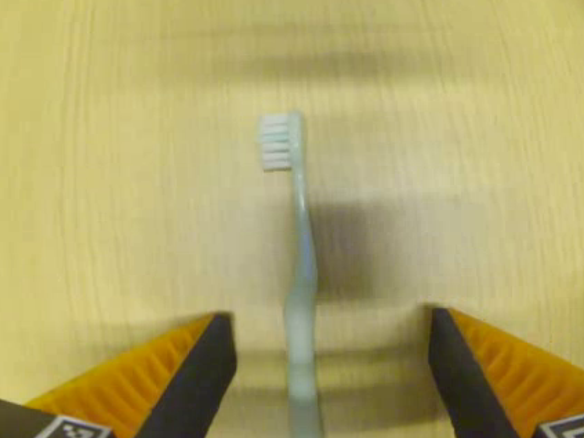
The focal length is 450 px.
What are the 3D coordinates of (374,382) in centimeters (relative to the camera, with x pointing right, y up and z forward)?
(3.1, -7.4, 16.3)

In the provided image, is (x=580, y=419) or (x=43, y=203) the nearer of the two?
(x=580, y=419)

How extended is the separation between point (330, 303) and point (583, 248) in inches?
4.34

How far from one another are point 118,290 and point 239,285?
4.9 centimetres

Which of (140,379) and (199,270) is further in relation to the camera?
(199,270)

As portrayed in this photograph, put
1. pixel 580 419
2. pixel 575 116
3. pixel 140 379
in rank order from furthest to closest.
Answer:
pixel 575 116 → pixel 140 379 → pixel 580 419

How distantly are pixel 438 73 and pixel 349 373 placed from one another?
139mm

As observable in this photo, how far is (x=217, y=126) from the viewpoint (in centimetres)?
16.3

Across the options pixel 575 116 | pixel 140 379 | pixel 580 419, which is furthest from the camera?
pixel 575 116

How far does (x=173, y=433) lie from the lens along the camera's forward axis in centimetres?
9.2

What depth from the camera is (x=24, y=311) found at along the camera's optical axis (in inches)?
6.54

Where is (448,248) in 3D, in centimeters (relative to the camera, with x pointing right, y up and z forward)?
(5.9, -1.4, 16.1)

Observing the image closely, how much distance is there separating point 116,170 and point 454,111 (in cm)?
13.6

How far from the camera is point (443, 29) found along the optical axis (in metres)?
0.160

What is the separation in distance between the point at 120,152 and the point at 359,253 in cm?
10.2

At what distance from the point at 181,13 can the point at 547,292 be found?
0.667 feet

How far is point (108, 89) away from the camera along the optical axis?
0.163m

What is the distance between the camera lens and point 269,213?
6.41 inches

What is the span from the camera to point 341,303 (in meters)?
0.163

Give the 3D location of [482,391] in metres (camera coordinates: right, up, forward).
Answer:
(0.047, -0.053, 0.100)

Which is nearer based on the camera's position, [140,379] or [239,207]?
[140,379]

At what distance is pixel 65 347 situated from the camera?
0.544 feet

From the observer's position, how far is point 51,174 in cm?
16.5
